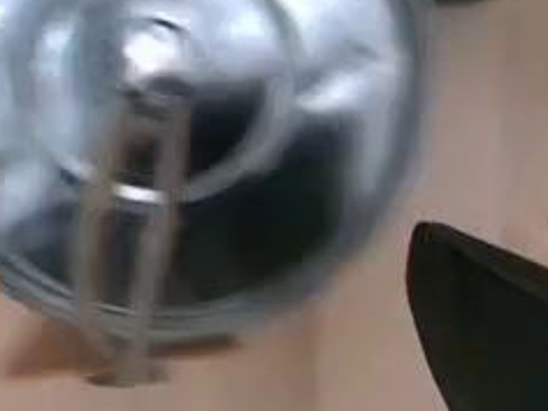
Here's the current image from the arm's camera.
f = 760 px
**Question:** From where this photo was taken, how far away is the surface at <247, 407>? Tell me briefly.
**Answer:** Looks like 19.5 cm.

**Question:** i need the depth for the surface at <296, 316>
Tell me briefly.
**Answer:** 19.5 cm, roughly.

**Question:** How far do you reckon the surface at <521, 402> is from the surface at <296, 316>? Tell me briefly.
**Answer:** Close to 10.6 cm.

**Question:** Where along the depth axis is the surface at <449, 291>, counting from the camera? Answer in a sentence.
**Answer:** It's roughly 10.3 cm from the lens.

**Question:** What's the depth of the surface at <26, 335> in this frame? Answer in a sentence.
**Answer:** It's roughly 19.0 cm from the lens.

